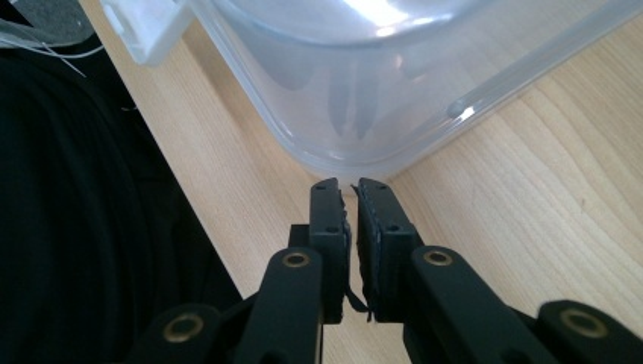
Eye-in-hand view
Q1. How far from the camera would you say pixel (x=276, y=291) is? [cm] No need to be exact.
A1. 6 centimeters.

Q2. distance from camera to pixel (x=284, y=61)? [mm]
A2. 239 millimeters.

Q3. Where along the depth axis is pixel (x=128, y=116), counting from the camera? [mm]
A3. 303 millimeters.

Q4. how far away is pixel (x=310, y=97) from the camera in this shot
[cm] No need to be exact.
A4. 23 centimeters.

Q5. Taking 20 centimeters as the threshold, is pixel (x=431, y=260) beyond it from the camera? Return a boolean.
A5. False

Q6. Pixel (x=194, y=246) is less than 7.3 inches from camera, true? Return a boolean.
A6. False

